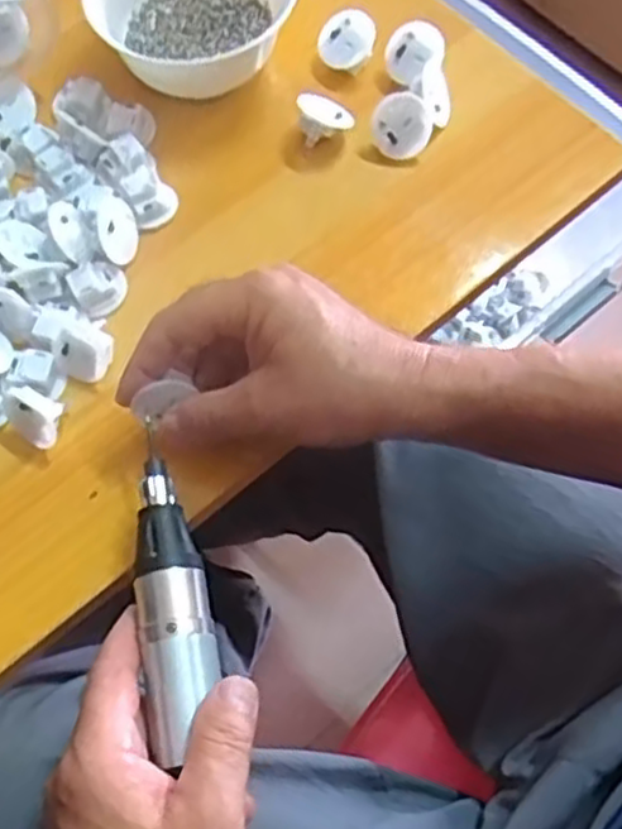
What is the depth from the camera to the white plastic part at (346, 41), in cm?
50.3
